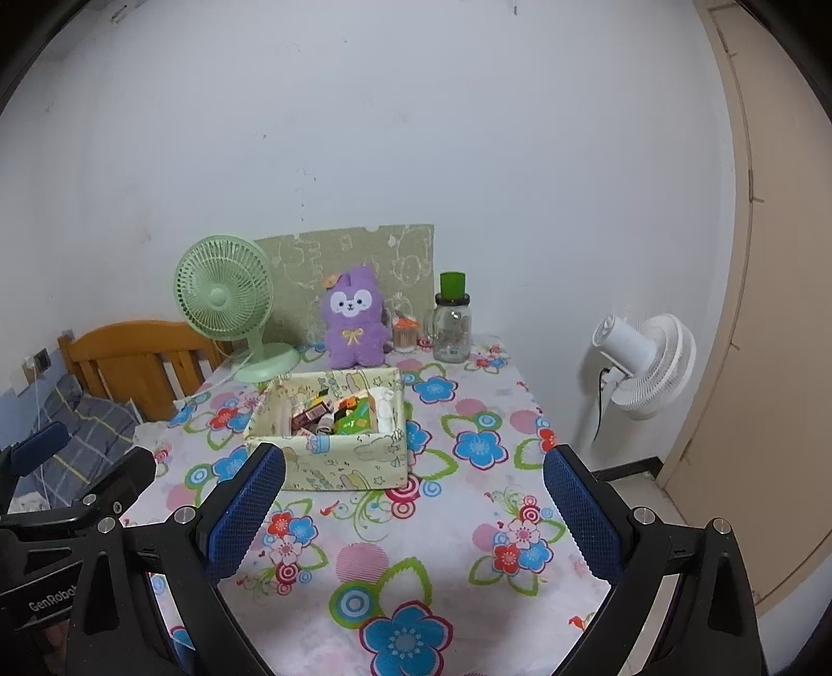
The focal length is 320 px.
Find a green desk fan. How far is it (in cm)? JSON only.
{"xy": [223, 285], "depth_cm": 50.5}
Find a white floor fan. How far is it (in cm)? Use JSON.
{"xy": [651, 358], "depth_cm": 62.8}
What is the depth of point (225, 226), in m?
0.657
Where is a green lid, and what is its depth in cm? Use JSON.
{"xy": [452, 282], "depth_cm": 62.5}
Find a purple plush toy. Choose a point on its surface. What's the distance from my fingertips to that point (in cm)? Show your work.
Where the fingertips would meet: at (416, 444), depth ≈ 12.9 cm
Purple plush toy: at (351, 306), depth ≈ 67.3 cm
Forward = object depth - fingertip depth = 67.3 - 12.9 = 54.4 cm
Right of the fingertips ≈ -13.5 cm
Down from the fingertips ≈ -14.3 cm
Straight-line distance = √(forward² + right² + down²) = √(54.4² + (-13.5)² + (-14.3)²) = 57.8 cm
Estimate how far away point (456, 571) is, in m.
0.281
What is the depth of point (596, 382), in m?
0.903
